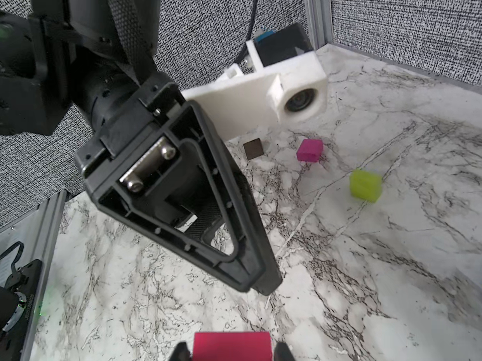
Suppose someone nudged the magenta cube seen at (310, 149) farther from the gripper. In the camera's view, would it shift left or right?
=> Right.
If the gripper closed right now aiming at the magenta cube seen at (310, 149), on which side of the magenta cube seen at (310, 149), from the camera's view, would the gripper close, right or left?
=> Left.
